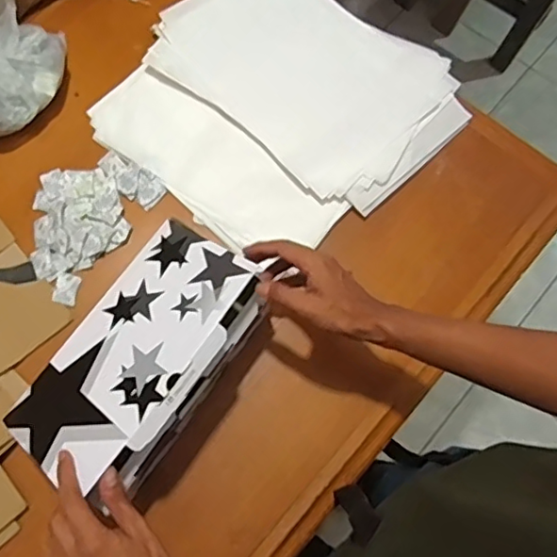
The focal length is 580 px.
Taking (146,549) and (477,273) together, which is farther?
(477,273)

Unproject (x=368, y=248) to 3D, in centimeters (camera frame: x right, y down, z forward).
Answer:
(11.3, -4.2, 78.3)

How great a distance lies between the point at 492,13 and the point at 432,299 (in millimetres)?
1280

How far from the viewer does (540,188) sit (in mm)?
839

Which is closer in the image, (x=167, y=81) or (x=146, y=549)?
(x=146, y=549)

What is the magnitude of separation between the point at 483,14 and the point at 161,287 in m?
1.529

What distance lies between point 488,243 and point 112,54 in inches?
23.51

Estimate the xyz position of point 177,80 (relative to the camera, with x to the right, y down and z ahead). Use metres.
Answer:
(-0.144, -0.281, 0.797)

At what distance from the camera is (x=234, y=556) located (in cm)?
67.1

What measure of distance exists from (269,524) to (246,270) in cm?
30.3

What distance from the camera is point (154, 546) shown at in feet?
1.695

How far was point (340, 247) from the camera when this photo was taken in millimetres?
771

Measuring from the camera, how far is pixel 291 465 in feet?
2.312

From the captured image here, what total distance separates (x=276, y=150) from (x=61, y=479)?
1.594 ft

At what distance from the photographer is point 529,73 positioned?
175.7 centimetres

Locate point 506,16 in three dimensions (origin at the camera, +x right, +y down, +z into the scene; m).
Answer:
(0.636, -0.745, 1.691)

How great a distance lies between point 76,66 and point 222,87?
0.225 m

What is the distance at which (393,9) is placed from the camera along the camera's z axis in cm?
180.9

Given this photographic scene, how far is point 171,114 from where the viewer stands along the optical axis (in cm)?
80.1

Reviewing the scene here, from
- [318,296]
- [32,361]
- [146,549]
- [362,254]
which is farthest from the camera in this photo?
[362,254]

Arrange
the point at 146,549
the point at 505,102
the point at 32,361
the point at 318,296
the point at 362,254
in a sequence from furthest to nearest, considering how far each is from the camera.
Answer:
1. the point at 505,102
2. the point at 362,254
3. the point at 32,361
4. the point at 318,296
5. the point at 146,549

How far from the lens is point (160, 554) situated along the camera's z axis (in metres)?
0.517

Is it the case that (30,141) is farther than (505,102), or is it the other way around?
(505,102)
